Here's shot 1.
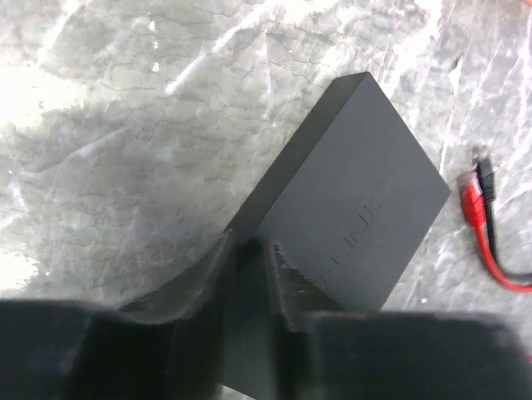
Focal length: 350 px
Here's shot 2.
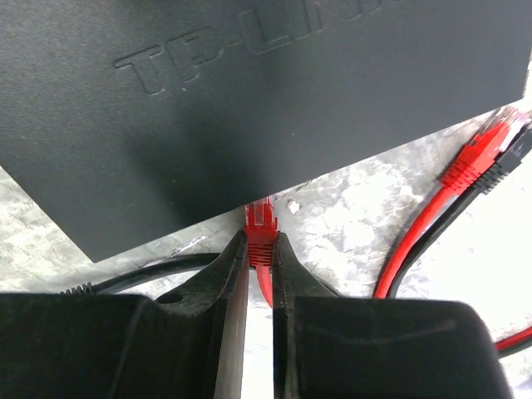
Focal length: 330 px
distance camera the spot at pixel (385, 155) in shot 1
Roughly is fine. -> The spot at pixel (385, 155) in shot 1 sits 7 in from the camera.
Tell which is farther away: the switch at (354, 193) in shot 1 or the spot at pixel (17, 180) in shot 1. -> Depth comparison of the switch at (354, 193) in shot 1 and the spot at pixel (17, 180) in shot 1: the farther is the switch at (354, 193) in shot 1.
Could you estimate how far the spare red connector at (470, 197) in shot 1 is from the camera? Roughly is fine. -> The spare red connector at (470, 197) in shot 1 appears at a camera distance of 10 in.
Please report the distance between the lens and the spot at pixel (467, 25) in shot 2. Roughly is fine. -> The range from the camera to the spot at pixel (467, 25) in shot 2 is 4 in.
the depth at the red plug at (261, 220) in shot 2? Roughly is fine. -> The range from the camera to the red plug at (261, 220) in shot 2 is 5 in.
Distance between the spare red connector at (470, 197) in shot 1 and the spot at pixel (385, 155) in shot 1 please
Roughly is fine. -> The spot at pixel (385, 155) in shot 1 lies at a distance from the spare red connector at (470, 197) in shot 1 of about 5 in.
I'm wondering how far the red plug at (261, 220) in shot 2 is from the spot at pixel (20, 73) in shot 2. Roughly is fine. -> From the spot at pixel (20, 73) in shot 2 to the red plug at (261, 220) in shot 2 it is 4 in.
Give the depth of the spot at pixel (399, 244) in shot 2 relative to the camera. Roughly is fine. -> The distance from the camera to the spot at pixel (399, 244) in shot 2 is 7 in.
